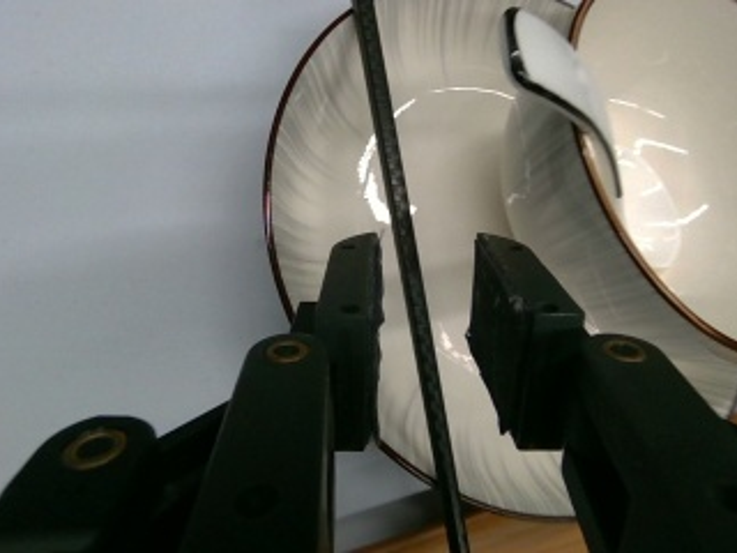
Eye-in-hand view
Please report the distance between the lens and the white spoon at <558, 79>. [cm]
Depth: 9.2 cm.

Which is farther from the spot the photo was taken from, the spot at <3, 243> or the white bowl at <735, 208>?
The white bowl at <735, 208>, I'd say.

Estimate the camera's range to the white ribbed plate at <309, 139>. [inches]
Around 6.0 in.

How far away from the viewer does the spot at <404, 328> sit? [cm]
15.9 cm or so.

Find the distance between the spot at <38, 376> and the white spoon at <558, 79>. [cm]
About 14.4 cm.

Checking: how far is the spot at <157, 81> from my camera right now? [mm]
The camera is 163 mm from the spot at <157, 81>.

